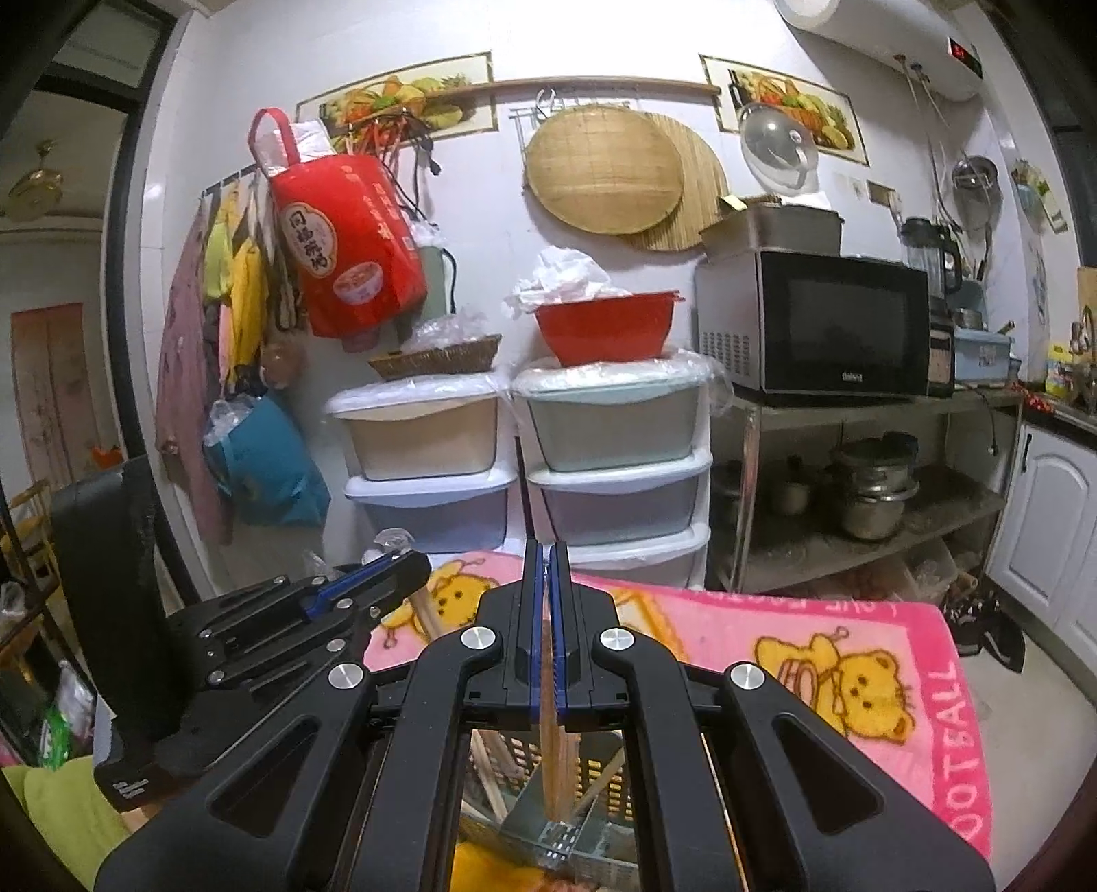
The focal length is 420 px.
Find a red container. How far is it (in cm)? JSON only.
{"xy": [607, 329], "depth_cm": 68.9}
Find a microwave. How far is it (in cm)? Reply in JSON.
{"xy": [790, 323], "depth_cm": 61.9}
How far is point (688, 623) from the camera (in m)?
0.50
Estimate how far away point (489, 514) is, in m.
0.79
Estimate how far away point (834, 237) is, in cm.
58.3
